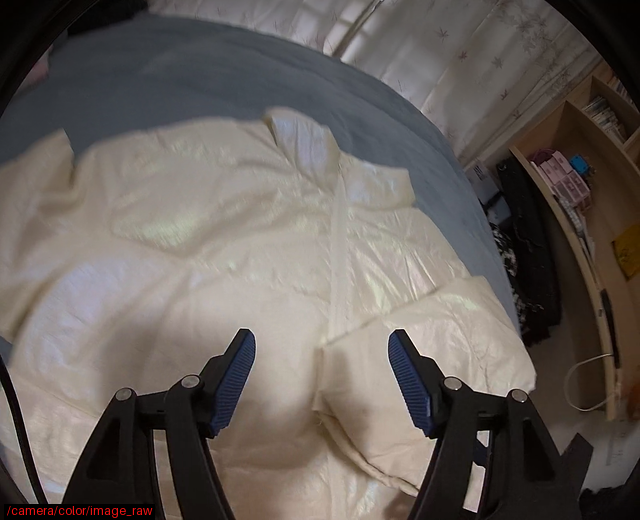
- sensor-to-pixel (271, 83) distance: 14.5 inches.
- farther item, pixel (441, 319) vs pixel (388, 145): Pixel (388, 145).
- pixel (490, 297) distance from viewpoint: 12.4 inches.
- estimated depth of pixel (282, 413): 6.1 inches.
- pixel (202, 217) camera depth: 6.9 inches.
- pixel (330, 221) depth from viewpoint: 9.7 inches.
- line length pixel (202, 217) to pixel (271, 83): 14.5 inches.
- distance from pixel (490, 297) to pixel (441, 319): 6.0 inches.
